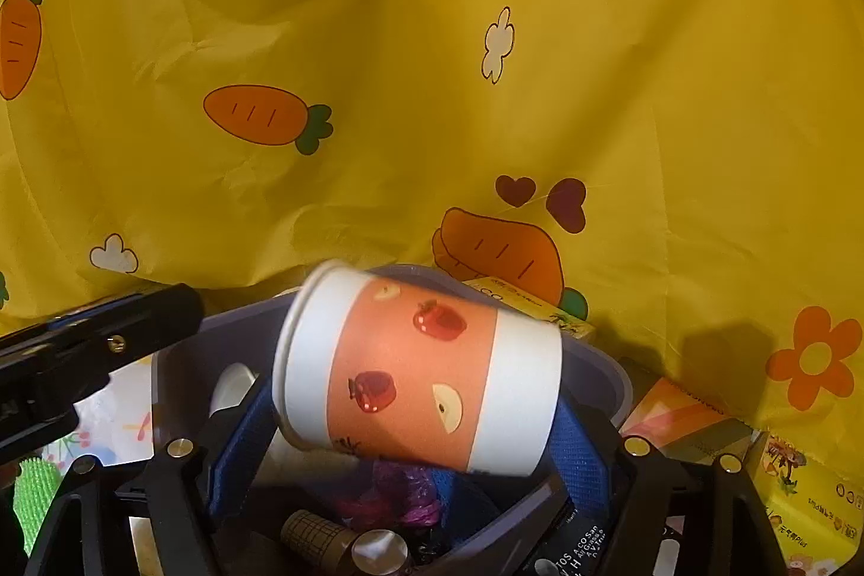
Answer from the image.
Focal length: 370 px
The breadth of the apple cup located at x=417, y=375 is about 5.3 cm.
